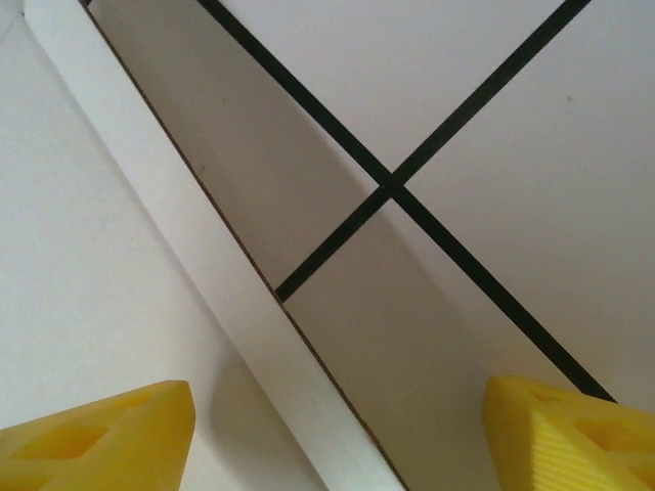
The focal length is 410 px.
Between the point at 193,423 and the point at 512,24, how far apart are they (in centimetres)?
11.7

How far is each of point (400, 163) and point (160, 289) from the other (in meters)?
0.07

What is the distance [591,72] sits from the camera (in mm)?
85

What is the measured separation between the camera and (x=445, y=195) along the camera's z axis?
9.4cm

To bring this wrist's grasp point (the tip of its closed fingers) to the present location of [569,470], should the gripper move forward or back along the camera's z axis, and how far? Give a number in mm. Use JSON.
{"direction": "back", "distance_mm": 32}

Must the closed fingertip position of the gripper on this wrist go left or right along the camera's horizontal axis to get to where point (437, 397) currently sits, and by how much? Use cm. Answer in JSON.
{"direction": "right", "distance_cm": 2.5}

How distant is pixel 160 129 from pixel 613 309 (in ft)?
0.39

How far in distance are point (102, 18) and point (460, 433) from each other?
5.79 inches

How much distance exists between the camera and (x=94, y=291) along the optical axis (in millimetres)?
121

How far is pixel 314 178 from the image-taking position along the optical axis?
10.2 centimetres

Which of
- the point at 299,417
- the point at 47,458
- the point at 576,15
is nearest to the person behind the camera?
the point at 47,458

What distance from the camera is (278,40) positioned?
0.10m

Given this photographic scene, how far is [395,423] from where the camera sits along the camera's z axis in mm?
101

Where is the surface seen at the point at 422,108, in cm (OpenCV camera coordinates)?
(2.2, -3.3, 9.4)

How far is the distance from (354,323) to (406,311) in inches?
0.53

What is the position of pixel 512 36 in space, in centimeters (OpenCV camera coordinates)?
(4.1, -4.7, 8.8)

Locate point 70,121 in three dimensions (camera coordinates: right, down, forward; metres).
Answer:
(-0.076, -0.038, 0.119)

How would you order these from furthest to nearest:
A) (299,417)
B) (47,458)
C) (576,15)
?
(299,417)
(576,15)
(47,458)

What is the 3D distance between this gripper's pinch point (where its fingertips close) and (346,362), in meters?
0.01

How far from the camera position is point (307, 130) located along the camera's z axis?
0.10 meters

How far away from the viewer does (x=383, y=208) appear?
9.8 cm

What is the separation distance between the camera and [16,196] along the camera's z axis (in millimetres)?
126

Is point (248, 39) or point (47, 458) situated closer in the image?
point (47, 458)

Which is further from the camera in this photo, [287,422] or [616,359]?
[287,422]

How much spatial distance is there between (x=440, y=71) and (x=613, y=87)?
3.6 cm

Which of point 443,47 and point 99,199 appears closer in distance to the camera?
point 443,47

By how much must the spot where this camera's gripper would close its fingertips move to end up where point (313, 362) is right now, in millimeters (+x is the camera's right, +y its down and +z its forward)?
(-6, -5, 12)
